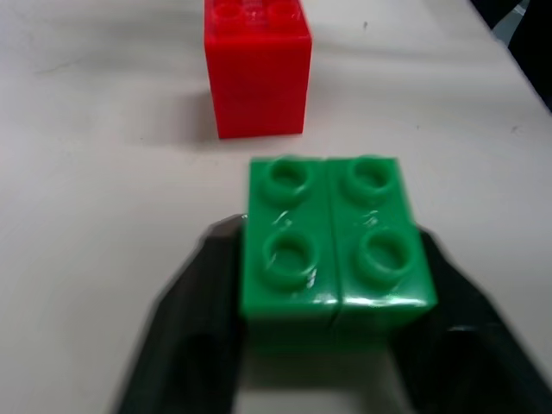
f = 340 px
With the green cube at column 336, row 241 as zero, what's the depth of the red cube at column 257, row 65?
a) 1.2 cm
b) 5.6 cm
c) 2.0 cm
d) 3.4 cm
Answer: d)
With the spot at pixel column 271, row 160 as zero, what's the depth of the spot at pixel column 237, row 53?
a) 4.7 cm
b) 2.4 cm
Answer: b)
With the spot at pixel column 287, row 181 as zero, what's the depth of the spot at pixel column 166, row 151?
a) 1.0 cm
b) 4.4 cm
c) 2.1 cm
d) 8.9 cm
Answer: b)
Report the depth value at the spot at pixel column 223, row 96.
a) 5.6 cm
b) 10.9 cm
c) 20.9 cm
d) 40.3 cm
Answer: b)
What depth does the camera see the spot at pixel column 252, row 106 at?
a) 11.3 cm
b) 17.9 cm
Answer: a)
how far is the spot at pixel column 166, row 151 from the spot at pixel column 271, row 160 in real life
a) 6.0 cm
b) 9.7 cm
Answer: a)
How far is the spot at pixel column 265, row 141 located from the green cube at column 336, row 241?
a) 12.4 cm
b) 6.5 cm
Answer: b)
